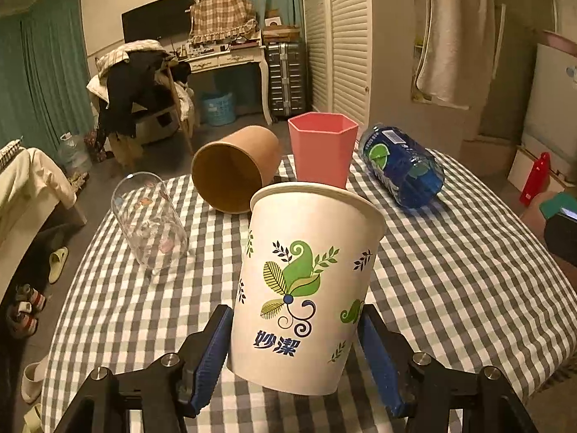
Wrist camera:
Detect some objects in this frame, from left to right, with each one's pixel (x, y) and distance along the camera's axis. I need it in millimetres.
clear glass cup: [145, 214], 210 mm
blue plastic basket: [219, 110], 1977 mm
brown paper cup: [226, 172], 298 mm
silver suitcase: [286, 61], 1639 mm
pink plastic cup: [323, 144], 214 mm
blue plastic bottle: [412, 175], 238 mm

